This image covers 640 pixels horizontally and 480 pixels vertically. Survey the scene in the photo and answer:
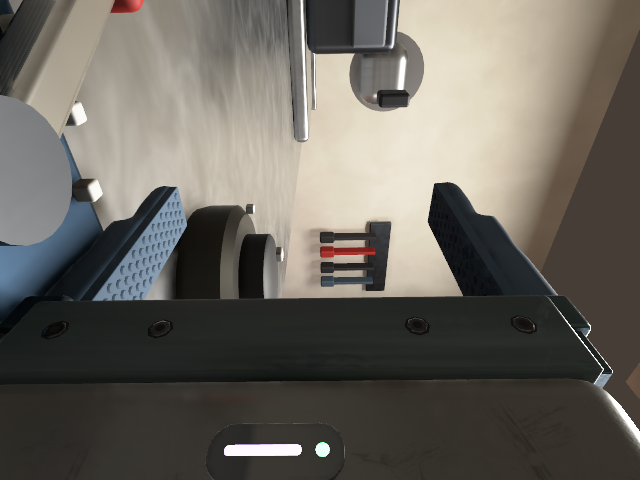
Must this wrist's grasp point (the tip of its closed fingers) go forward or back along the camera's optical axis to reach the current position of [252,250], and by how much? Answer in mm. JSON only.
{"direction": "forward", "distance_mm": 90}

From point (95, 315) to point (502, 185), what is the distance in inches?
126.78

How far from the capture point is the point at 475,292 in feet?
0.37

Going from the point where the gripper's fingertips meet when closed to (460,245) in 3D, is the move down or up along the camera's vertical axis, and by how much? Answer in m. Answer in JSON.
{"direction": "down", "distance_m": 0.018}

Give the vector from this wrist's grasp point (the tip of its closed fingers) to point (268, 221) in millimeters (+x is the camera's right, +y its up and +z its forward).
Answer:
(-80, 15, 447)

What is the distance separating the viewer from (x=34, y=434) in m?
0.05

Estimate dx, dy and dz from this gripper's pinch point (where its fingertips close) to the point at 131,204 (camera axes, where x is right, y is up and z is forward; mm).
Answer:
(-84, 1, 12)

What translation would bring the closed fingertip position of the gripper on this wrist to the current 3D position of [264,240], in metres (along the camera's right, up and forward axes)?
(-0.034, -0.016, 0.098)

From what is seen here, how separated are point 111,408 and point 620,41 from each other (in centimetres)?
326.8

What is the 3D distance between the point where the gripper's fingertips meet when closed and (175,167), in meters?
0.11

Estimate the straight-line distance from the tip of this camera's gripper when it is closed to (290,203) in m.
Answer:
0.87

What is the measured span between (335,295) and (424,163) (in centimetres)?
150.1

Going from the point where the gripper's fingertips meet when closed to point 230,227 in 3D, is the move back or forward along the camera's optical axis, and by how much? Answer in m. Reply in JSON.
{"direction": "forward", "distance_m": 0.078}

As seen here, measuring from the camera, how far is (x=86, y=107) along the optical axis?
0.468 ft

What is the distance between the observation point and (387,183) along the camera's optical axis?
113.49 inches

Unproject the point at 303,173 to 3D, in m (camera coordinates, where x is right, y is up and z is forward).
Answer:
(-0.128, 0.517, 2.836)

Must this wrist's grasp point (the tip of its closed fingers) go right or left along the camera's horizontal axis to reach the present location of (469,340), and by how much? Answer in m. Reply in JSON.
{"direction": "right", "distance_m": 0.034}

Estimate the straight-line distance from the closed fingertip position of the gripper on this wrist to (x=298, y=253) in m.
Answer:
3.11

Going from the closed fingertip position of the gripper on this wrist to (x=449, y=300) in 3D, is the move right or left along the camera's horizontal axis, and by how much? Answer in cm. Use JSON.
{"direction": "right", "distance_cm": 3.3}

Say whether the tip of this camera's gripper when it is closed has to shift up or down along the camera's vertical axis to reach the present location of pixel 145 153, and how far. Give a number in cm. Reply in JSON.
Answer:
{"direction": "up", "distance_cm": 2.9}
